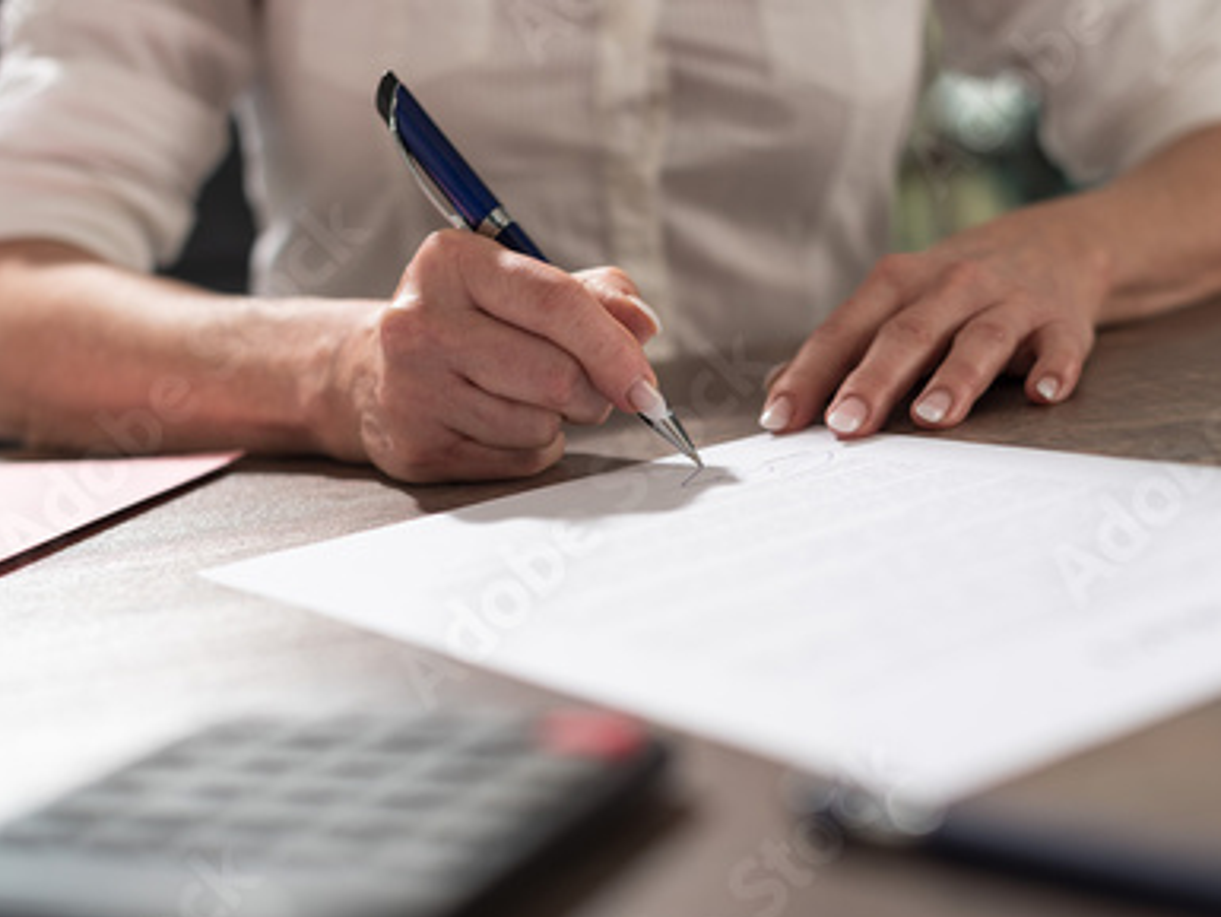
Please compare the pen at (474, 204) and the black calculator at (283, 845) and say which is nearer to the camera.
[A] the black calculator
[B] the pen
[A]
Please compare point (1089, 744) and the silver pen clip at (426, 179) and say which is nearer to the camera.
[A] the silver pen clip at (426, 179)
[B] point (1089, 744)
[B]
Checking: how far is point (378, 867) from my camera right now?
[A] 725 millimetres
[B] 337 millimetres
[B]
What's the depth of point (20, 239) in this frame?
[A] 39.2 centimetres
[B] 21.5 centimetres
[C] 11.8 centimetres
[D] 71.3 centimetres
[D]
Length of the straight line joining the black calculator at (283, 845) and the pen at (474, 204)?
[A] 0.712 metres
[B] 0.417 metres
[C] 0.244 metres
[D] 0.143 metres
[C]
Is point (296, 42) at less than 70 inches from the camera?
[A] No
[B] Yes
[B]
